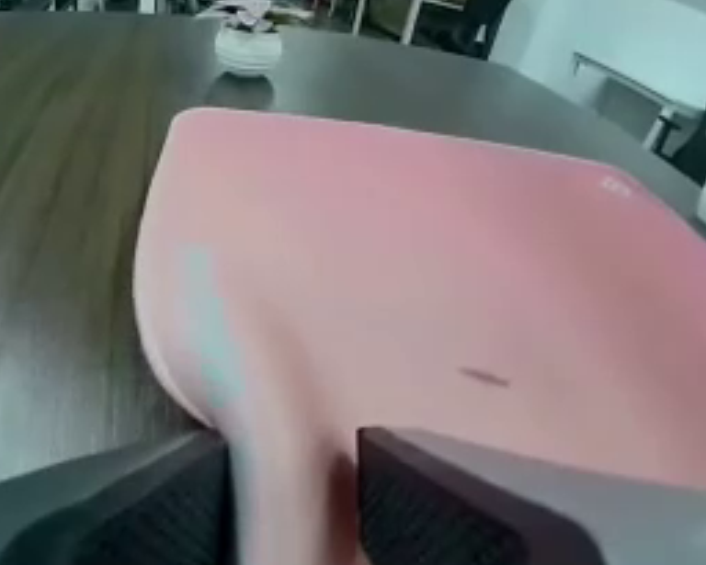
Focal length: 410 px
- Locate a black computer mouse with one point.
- not found
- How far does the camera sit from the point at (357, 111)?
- about 33.8 cm
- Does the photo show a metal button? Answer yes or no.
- no
